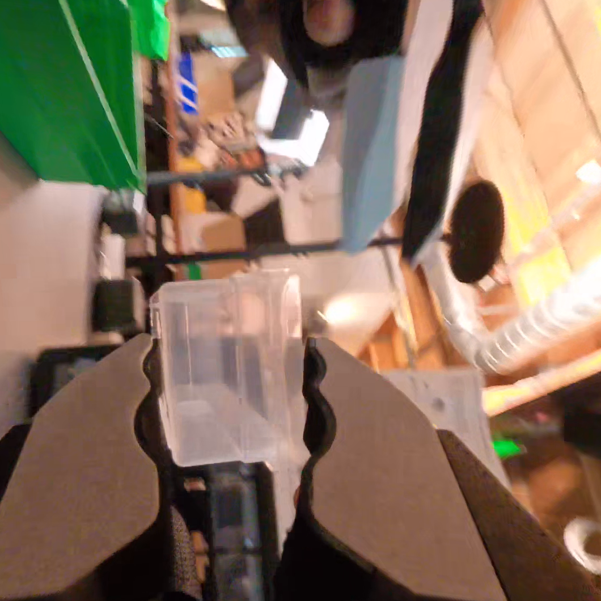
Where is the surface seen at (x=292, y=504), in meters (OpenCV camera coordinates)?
(-0.014, 0.264, 0.552)

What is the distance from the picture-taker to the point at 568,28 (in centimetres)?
381.4

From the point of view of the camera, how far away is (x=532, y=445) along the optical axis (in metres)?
4.085

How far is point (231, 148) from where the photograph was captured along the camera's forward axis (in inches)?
120.90

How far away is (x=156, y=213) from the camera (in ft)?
7.378

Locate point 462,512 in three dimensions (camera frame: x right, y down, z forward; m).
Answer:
(0.026, 0.036, 0.075)

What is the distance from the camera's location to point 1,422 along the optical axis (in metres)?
0.318

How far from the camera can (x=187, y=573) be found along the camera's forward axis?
33.2 cm

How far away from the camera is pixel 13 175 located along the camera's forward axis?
1.310 ft

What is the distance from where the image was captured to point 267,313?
5.03 inches

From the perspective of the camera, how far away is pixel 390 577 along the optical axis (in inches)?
2.44
